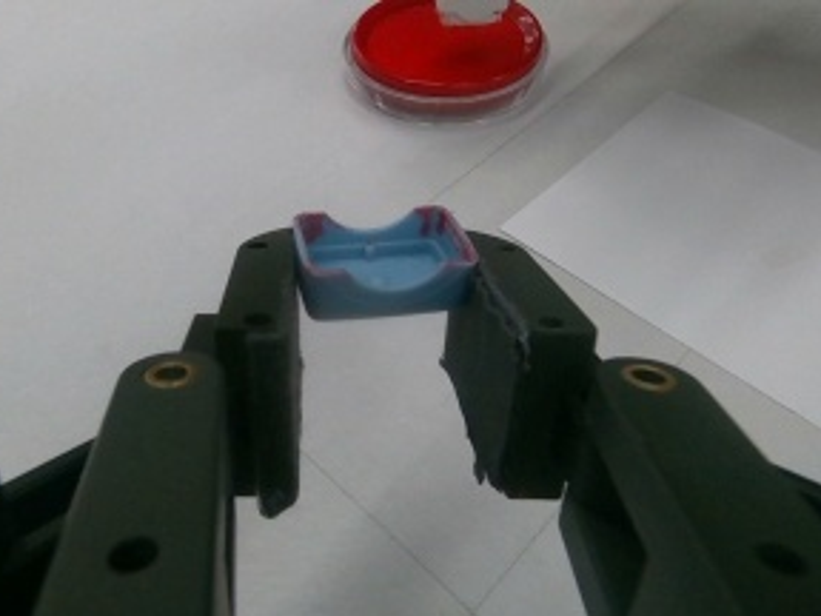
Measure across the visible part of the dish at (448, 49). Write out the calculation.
True span: about 7.4 cm
Opposite edges: (349, 58), (543, 58)
Apparent span = 543 - 349 = 194 px
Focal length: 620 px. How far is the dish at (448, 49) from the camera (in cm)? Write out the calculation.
Distance from the camera = focal length * true span / apparent span = 620 * 7.4 / 194 = 23.6 cm
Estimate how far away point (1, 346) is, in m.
0.186
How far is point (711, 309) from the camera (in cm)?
17.9
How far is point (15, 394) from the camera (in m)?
0.176
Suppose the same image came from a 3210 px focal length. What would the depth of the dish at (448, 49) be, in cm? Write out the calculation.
Distance from the camera = focal length * true span / apparent span = 3210 * 7.4 / 194 = 122.4 cm
